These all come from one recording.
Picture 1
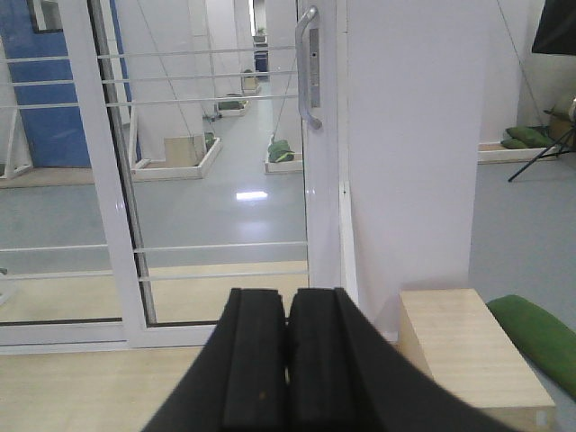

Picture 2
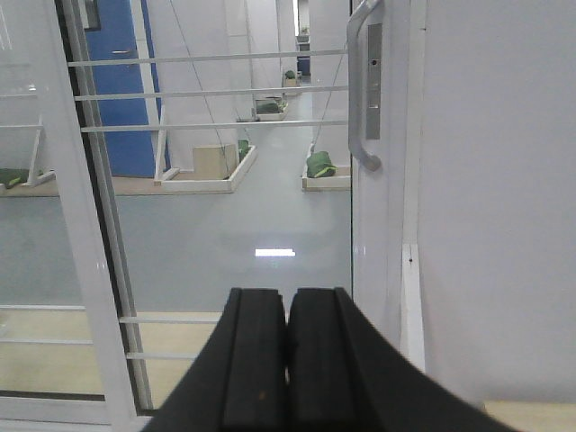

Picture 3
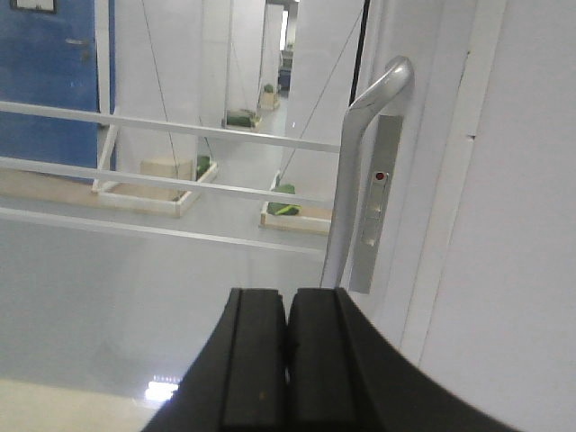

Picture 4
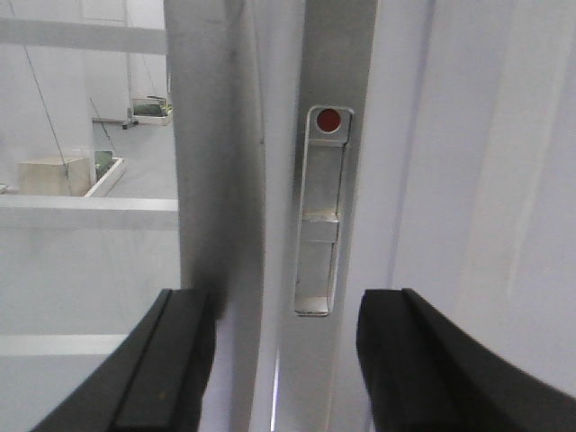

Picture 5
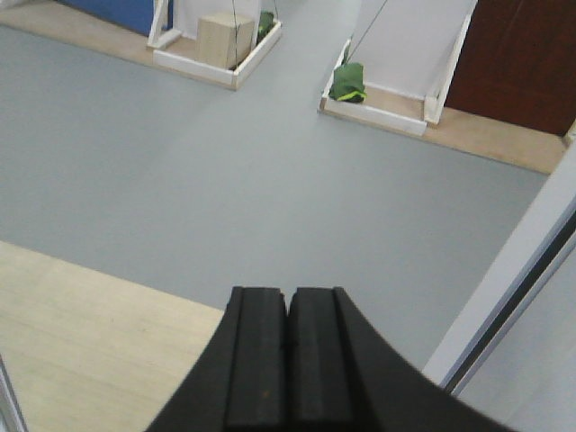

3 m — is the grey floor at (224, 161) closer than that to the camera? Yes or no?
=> yes
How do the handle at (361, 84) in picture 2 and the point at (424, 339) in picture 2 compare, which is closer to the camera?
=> the handle at (361, 84) in picture 2
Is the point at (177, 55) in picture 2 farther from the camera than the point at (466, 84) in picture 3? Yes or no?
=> yes
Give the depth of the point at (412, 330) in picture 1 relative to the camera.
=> 1.24 m
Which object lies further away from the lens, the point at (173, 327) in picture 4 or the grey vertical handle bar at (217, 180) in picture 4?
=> the grey vertical handle bar at (217, 180) in picture 4
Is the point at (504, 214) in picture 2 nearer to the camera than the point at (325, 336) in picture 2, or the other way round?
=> the point at (325, 336) in picture 2
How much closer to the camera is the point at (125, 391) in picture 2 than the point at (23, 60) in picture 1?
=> 0.19 m
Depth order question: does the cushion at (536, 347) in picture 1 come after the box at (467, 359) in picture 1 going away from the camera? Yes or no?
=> yes
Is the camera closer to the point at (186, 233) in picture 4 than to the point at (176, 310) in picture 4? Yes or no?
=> no
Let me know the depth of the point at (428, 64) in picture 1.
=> 1.28 m
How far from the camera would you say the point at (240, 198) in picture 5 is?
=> 1.86 m
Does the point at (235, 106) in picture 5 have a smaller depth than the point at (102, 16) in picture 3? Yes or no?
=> no
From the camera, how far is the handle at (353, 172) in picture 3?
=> 0.47 m
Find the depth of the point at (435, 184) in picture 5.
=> 2.21 m
